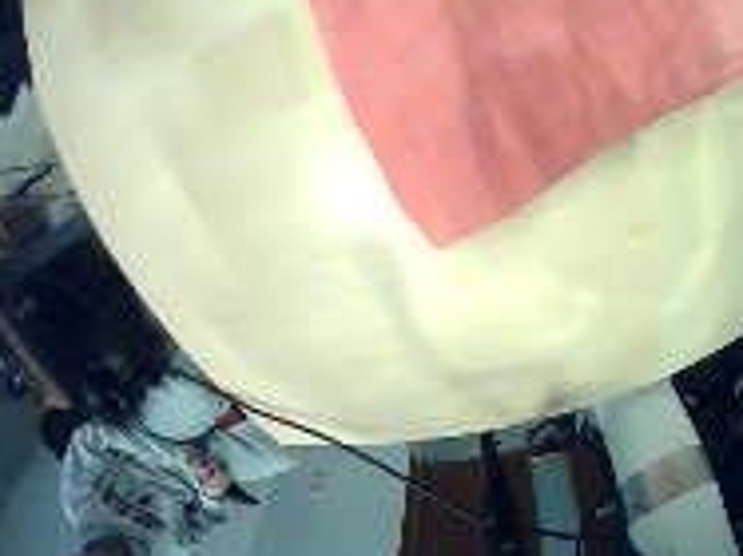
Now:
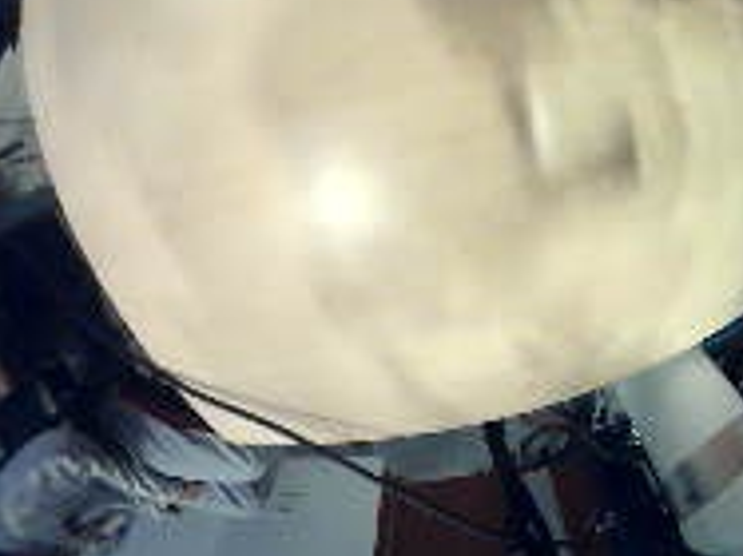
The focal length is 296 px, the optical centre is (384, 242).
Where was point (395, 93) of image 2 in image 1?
[389, 251]
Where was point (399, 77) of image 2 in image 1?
[391, 240]
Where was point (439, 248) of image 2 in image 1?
[427, 337]
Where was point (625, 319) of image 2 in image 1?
[579, 372]
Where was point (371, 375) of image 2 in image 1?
[387, 405]
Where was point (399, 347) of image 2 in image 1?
[405, 390]
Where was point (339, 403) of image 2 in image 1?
[366, 421]
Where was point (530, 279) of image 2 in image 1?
[495, 353]
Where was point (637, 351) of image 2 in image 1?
[595, 390]
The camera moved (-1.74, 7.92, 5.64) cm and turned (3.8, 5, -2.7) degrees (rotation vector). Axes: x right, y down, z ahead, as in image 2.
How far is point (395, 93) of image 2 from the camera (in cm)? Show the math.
Same point in image 1: (389, 251)
Lens distortion: too large to triangulate
Depth ≈ 11.6 cm
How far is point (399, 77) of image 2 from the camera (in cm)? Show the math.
Same point in image 1: (391, 240)
Lens distortion: too large to triangulate
Depth ≈ 11.4 cm
